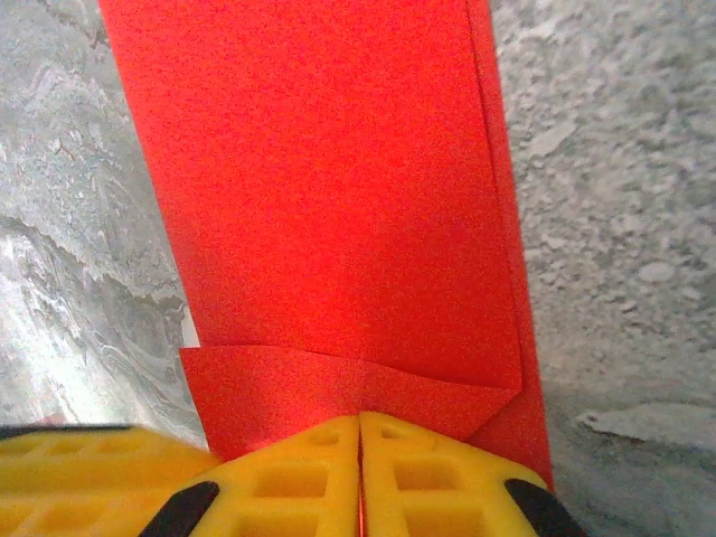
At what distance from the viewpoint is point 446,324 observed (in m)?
0.073

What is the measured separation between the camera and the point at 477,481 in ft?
0.206

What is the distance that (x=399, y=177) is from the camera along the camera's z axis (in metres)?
0.072

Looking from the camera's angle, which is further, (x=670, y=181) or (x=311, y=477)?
(x=311, y=477)

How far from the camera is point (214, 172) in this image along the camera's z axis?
0.348ft

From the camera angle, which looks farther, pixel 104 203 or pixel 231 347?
pixel 104 203

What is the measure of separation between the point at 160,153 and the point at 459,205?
9.1cm

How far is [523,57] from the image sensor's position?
55 mm

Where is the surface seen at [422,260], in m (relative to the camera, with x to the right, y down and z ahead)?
(0.010, -0.001, 0.073)

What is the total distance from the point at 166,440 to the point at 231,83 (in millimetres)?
95

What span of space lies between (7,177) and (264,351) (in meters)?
0.213

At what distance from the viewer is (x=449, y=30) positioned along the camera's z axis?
0.060 meters

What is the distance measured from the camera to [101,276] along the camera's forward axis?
0.579 ft

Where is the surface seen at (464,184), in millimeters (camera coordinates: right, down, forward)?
(16, -13, 65)

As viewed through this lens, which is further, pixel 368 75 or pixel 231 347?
pixel 231 347

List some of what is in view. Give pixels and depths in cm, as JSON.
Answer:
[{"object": "paper", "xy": [336, 190], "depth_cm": 8.2}]

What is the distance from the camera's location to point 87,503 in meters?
0.087

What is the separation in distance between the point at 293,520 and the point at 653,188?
61 mm
